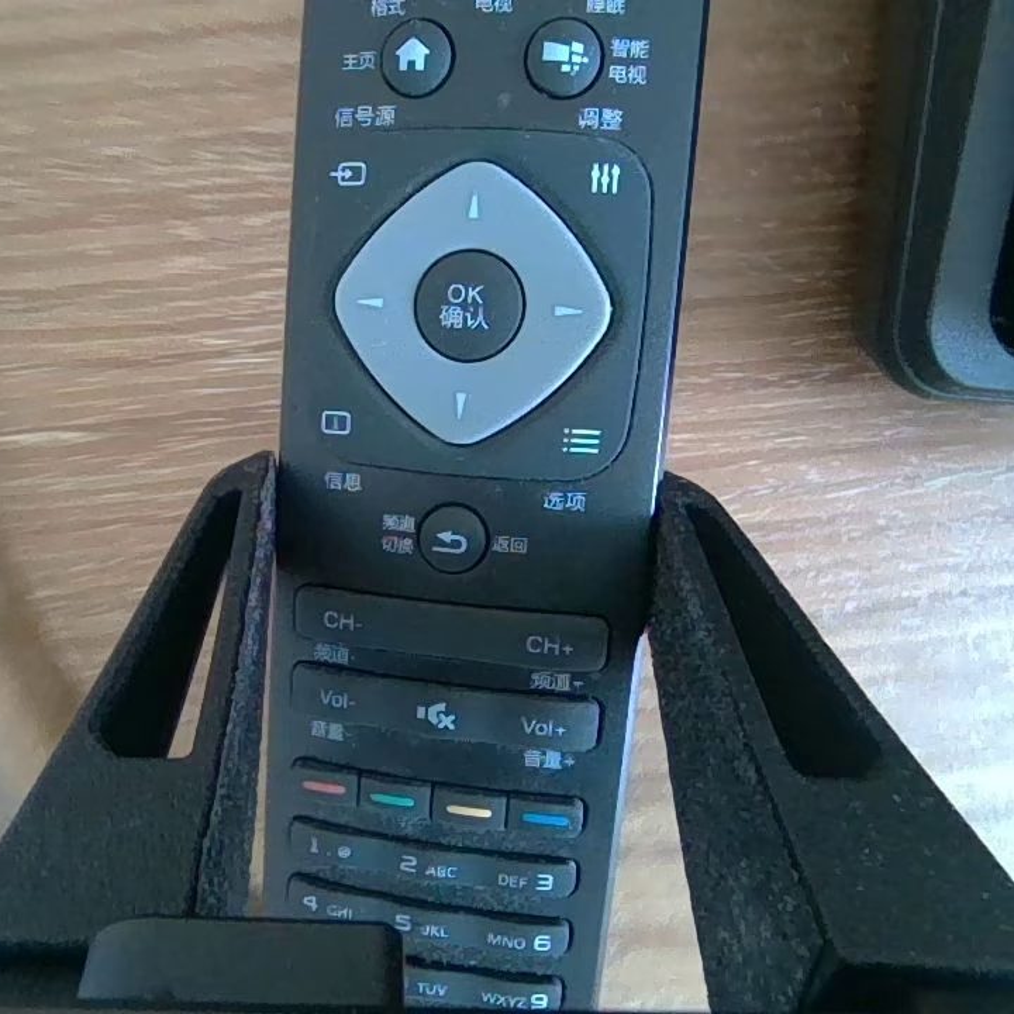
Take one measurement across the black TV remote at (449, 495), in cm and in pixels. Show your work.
Physical size ≈ 4.9 cm
Opposite edges: (279, 486), (654, 507)
Size in pixels = √((654 - 279)² + (507 - 486)²) = 376 px
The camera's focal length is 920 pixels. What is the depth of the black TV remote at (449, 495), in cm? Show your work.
Depth = focal length × physical size / size in pixels = 920 × 4.9 / 376 = 12.0 cm
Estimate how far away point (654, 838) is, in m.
0.188
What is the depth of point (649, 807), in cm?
18.7
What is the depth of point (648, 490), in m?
0.112
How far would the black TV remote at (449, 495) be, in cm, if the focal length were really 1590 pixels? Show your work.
Depth = focal length × physical size / size in pixels = 1590 × 4.9 / 376 = 20.7 cm
